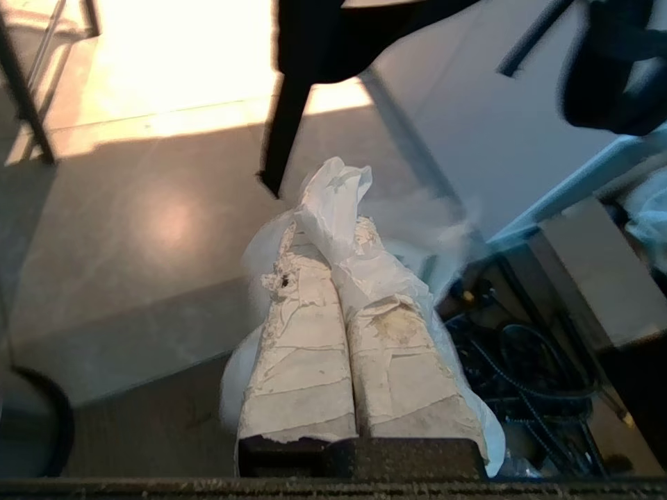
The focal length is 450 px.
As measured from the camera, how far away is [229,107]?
123.8 cm

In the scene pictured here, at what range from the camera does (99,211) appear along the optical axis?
967 millimetres

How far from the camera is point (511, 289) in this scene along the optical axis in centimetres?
119.4

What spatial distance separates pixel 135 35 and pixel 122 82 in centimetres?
21.4

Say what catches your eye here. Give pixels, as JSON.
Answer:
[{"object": "trash bag", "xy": [335, 201]}, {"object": "box", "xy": [598, 277]}]

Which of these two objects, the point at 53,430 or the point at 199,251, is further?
the point at 199,251

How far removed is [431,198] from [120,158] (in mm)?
826

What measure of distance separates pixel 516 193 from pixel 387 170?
0.355 m

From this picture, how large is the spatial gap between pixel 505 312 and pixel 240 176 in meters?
0.743

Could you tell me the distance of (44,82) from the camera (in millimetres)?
1105

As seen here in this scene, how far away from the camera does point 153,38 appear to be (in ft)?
4.254

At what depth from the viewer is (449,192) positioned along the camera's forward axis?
1.263 m

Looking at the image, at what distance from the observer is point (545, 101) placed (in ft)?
3.083

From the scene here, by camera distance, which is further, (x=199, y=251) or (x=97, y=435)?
(x=199, y=251)

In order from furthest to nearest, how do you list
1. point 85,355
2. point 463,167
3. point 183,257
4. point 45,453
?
point 463,167 > point 183,257 > point 85,355 > point 45,453

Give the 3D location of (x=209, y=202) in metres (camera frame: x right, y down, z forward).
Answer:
(-0.300, -0.114, 1.061)

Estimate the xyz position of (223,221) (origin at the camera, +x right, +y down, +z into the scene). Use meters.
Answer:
(-0.262, -0.068, 1.045)

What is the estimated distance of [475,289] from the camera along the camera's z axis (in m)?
1.157
